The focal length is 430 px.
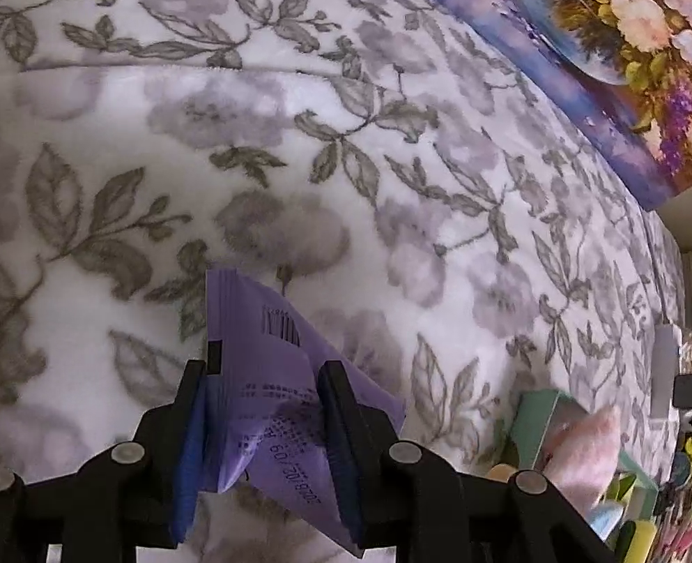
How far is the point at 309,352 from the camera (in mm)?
123

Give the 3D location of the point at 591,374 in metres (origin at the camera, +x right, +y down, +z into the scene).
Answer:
(0.223, 0.082, 0.331)

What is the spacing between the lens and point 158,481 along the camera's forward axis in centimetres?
6.7

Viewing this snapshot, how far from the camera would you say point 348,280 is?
219 mm

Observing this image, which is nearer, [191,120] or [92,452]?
[92,452]

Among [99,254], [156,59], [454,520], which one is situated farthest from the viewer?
[156,59]

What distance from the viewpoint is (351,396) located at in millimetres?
102

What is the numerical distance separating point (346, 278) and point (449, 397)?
95 millimetres

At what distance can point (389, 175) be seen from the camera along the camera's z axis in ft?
0.81

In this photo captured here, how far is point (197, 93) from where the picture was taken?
0.19 meters

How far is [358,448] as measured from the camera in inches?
3.28

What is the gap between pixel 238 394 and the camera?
0.11m

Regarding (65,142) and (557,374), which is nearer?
(65,142)

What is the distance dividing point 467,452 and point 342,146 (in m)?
0.20

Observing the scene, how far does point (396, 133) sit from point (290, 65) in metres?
0.08

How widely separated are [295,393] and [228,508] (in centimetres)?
10.1

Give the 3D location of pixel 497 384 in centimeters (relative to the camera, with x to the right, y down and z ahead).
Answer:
(10.1, 6.6, 26.3)

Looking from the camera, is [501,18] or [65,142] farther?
[501,18]

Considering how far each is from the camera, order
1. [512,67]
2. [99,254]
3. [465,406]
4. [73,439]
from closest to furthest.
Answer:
1. [73,439]
2. [99,254]
3. [465,406]
4. [512,67]

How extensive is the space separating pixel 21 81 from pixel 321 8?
205 millimetres

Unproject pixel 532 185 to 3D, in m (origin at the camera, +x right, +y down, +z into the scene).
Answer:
(0.153, -0.074, 0.317)

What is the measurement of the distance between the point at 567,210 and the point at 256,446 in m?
0.35

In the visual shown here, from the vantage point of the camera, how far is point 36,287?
144 mm
